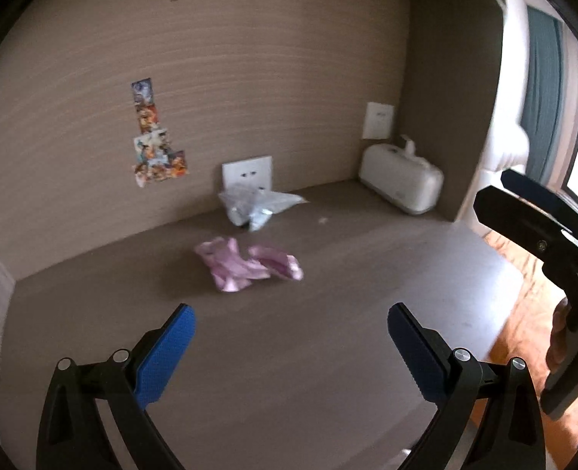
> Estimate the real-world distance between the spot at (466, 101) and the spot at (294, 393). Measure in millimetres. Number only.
529
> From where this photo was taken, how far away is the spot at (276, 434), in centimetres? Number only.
14.6
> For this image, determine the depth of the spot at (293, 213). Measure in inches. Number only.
15.5
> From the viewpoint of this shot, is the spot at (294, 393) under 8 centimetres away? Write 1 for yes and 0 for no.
0
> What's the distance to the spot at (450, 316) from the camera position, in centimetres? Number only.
24.0
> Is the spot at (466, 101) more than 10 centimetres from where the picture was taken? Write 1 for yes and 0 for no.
1
